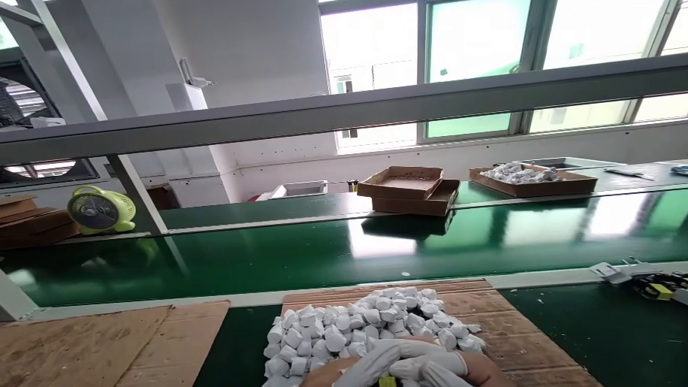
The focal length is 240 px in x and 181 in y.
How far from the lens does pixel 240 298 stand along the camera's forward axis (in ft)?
1.435

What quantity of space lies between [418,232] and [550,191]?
0.508 meters

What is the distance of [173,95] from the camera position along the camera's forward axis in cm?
34.0

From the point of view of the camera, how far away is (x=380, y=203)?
0.893m

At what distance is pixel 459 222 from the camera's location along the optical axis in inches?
102.55

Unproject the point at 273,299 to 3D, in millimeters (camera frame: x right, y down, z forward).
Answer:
(-138, 272, 434)

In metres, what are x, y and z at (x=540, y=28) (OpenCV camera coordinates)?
(1.423, -1.595, 1.948)

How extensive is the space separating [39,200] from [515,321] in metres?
2.218

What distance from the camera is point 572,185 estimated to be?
3.058 ft

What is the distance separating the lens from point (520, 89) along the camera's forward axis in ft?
1.283

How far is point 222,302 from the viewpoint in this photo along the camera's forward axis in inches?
17.04

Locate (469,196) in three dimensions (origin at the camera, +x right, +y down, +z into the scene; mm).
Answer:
(554, 18, 1118)

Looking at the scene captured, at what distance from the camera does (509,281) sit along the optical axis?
46.5cm

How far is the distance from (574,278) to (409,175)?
2.510 feet

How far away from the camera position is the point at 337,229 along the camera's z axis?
99.17 inches
